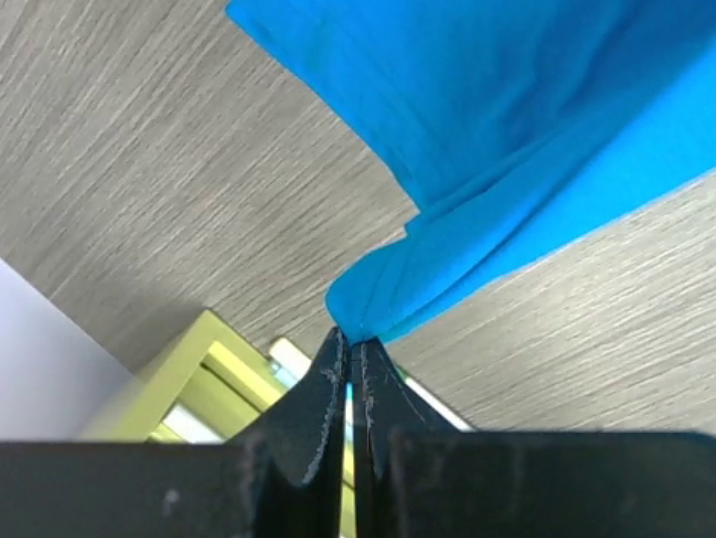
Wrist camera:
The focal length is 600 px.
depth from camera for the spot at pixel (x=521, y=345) around 304 millimeters
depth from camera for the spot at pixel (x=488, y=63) around 235 millimeters
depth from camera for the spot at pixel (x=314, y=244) around 304 millimeters
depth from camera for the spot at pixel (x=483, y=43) around 231 millimeters
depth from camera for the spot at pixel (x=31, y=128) around 310 millimeters
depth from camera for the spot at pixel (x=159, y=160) around 301 millimeters
